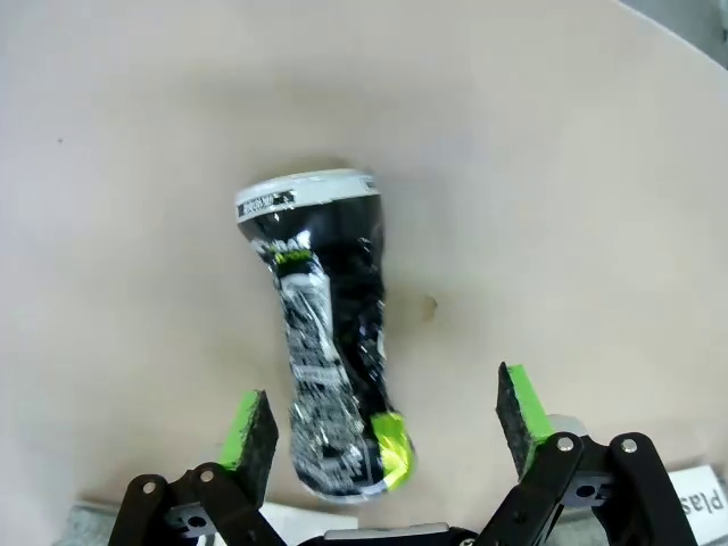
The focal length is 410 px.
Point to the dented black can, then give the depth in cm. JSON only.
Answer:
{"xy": [327, 362], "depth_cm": 14.9}

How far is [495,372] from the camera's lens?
210mm

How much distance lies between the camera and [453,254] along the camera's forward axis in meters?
0.192

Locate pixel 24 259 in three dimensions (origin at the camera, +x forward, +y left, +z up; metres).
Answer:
(0.167, 0.183, 0.011)

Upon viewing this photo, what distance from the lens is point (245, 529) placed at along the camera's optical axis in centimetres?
7.6

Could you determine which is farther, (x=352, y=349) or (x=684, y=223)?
(x=684, y=223)

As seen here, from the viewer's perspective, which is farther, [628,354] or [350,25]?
[628,354]

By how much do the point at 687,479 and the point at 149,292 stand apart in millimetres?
422

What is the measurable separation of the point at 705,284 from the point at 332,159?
259 millimetres

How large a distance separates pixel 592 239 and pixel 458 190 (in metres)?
0.082

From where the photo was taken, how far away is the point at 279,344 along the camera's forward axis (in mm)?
193

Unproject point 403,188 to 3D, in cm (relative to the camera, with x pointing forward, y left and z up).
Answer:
(18.2, -1.7, 4.1)

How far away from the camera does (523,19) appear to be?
166 mm

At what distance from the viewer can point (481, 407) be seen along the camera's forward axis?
0.703 feet

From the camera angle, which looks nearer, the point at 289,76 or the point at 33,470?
the point at 289,76

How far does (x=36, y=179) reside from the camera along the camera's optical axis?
0.158 meters

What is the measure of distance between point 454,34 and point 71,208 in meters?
0.203

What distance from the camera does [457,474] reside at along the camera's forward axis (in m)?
0.225
